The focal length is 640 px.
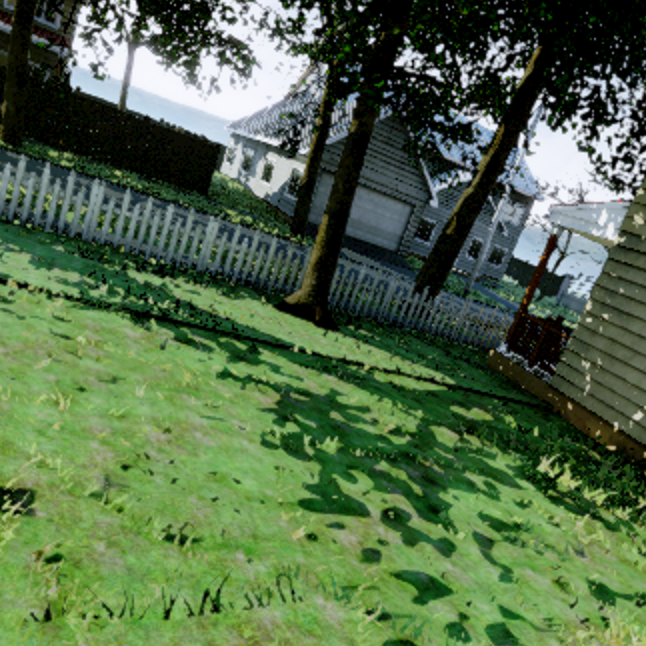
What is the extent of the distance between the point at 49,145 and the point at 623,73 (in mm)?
22345

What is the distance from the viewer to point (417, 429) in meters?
7.73

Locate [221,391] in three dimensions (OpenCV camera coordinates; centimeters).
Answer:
(-103, 75, 682)

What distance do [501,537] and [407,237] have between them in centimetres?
2685

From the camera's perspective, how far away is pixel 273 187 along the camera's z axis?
33.7 meters

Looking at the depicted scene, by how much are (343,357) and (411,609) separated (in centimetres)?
586

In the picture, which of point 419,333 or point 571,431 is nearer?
point 571,431

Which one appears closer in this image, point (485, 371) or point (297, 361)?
point (297, 361)

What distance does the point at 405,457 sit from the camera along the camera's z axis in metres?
6.69

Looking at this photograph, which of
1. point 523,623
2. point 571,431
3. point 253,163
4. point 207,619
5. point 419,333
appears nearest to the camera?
point 207,619

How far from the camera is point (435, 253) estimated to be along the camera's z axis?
56.8ft

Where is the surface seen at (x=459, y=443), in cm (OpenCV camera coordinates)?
(172, 152, 774)

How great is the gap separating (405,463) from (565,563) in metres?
1.86

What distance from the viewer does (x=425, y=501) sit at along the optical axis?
18.9 feet

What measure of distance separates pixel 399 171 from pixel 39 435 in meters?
27.4

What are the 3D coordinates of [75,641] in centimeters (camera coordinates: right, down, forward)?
(-116, 152, 303)

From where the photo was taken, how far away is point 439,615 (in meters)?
3.87

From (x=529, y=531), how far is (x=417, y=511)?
122 cm

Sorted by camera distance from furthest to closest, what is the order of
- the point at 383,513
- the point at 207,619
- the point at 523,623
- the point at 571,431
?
the point at 571,431 > the point at 383,513 > the point at 523,623 > the point at 207,619

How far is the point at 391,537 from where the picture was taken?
4.92 meters

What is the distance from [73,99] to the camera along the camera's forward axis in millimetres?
25782

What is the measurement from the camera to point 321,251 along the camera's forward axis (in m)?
11.4

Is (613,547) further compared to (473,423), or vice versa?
(473,423)
